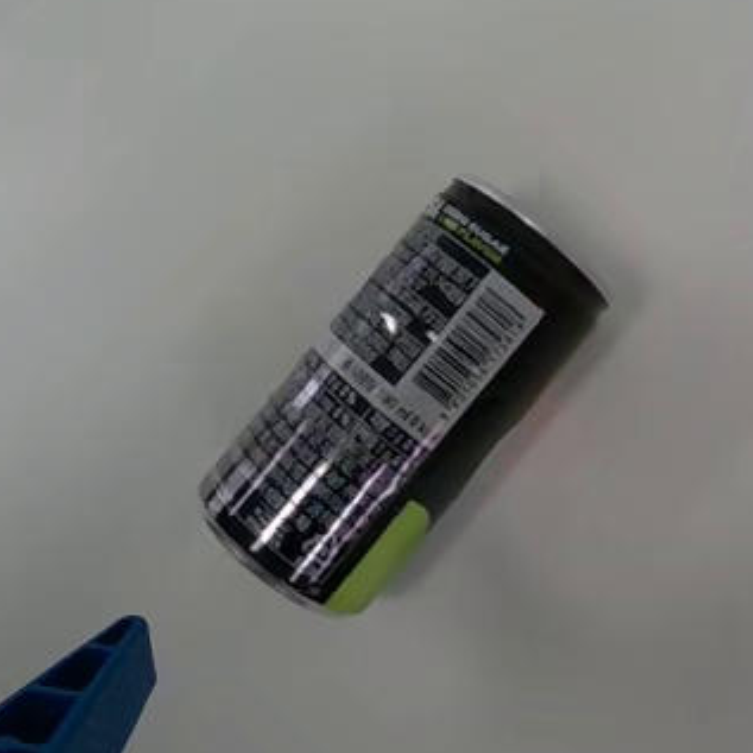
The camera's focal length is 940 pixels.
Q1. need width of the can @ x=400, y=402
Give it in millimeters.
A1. Roughly 48 millimeters

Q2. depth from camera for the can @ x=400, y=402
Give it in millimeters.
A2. Roughly 214 millimeters

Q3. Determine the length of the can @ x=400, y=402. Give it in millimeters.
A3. Roughly 103 millimeters

